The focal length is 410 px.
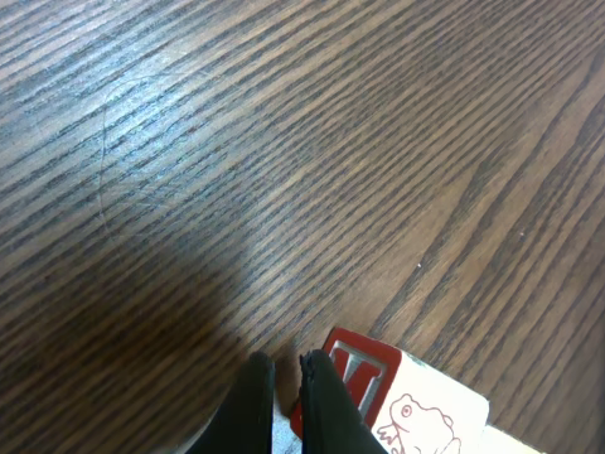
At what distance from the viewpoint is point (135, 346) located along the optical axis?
0.10 m

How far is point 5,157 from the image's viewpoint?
85mm

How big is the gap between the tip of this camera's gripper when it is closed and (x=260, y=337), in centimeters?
1.5

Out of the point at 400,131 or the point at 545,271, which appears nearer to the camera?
the point at 400,131

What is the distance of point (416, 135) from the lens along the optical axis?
0.13 meters

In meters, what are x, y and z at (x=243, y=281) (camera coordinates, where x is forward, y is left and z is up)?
(0.106, 0.015, -0.014)

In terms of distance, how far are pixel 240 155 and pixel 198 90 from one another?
0.02m

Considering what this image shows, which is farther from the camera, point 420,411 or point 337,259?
point 337,259

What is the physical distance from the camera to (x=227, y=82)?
104 mm

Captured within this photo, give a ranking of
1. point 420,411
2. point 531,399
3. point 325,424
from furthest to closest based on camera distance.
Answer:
point 531,399 → point 420,411 → point 325,424

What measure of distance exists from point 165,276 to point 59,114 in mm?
44

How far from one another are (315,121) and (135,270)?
6.2 cm

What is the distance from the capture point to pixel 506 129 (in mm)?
142

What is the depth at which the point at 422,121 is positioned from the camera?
12.8 cm

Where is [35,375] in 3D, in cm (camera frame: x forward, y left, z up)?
(8.8, 5.9, -3.3)

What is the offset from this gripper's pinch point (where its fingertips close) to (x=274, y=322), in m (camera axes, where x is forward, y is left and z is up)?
(0.014, 0.002, 0.009)

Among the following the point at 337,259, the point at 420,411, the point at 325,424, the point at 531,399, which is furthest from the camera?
the point at 531,399

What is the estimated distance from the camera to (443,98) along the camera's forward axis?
0.13 m

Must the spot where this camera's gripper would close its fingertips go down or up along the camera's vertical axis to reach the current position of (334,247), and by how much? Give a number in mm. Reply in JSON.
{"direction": "up", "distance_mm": 28}

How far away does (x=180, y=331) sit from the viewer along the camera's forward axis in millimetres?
100

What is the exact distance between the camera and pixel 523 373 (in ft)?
0.48

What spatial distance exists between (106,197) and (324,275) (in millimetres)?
60

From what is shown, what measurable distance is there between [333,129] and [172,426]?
0.09 meters

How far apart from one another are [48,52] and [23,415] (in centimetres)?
8.1

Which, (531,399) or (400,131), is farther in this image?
(531,399)

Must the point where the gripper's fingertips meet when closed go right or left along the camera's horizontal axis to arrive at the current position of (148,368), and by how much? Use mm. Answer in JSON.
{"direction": "left", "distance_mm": 32}

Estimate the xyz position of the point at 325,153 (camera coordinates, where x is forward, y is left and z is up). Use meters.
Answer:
(0.115, -0.006, 0.021)
